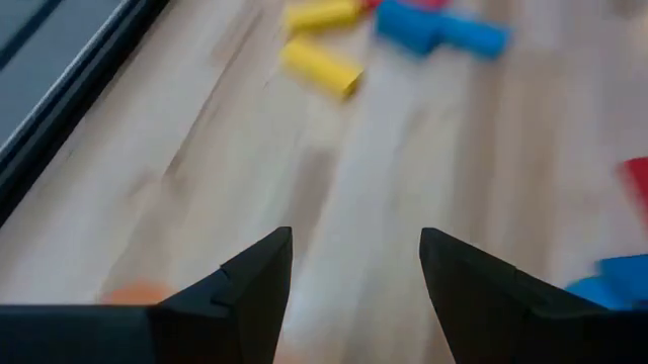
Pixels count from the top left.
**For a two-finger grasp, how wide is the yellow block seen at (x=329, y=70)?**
29 mm

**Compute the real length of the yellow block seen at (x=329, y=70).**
76 mm

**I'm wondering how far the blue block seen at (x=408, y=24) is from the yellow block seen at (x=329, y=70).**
86 mm

